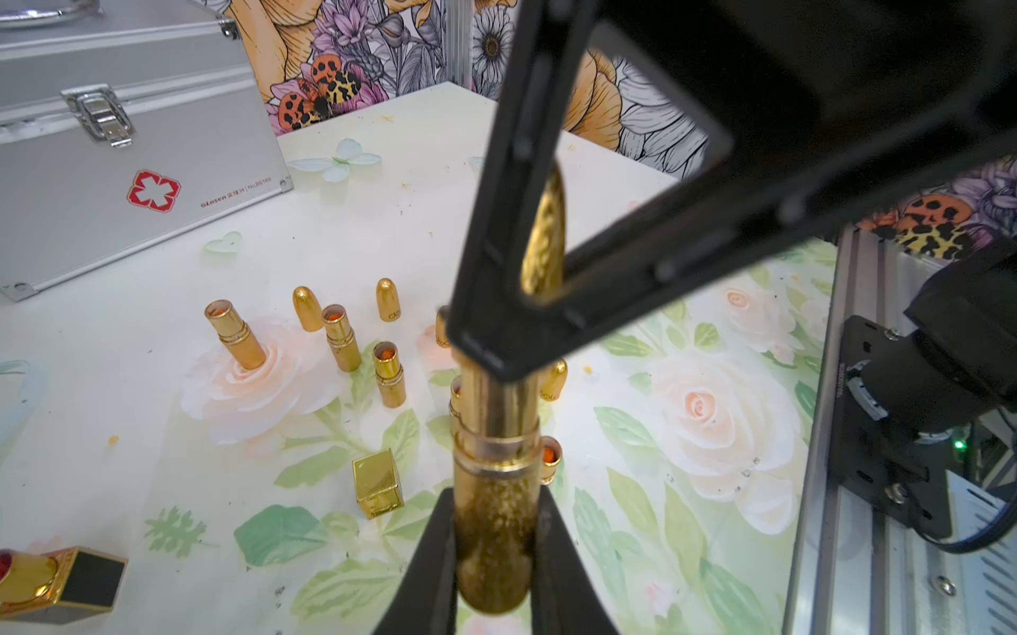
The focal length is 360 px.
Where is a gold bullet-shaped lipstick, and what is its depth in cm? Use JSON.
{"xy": [231, 327], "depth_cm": 25.8}
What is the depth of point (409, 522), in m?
0.23
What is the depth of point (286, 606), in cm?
20.0
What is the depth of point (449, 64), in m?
0.77
